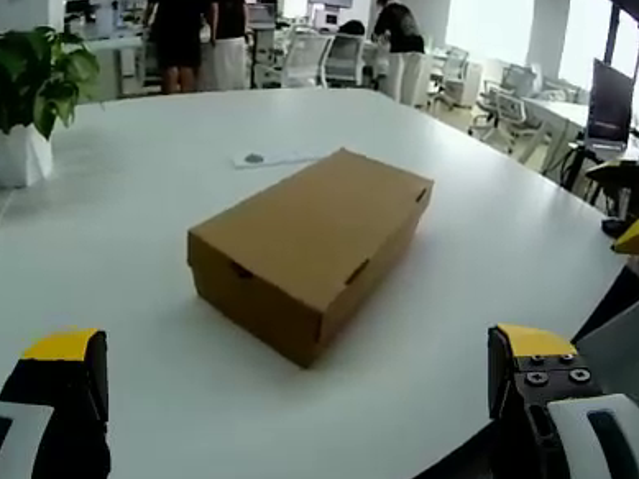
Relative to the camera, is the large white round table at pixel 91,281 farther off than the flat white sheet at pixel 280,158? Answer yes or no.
no
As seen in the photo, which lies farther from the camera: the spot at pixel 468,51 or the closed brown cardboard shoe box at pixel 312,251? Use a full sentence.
Measured from the camera, the farther of the spot at pixel 468,51 and the closed brown cardboard shoe box at pixel 312,251 is the spot at pixel 468,51.
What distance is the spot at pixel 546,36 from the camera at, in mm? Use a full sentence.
The range from the camera to the spot at pixel 546,36 is 3550 mm.
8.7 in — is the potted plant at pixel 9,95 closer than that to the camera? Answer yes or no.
no
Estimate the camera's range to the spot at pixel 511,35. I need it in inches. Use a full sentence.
The distance between the lens and the spot at pixel 511,35 is 155.3 in.
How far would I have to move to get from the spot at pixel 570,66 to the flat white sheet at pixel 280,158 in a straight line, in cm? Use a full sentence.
Measured in 3D, the distance from the spot at pixel 570,66 to the flat white sheet at pixel 280,158 is 497.7 cm.
